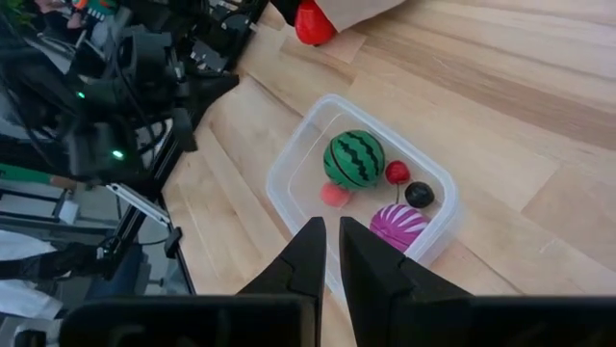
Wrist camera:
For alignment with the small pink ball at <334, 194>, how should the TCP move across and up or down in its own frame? right: 1.8 cm, down: 8.1 cm
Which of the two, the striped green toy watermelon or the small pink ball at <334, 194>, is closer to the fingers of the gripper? the striped green toy watermelon
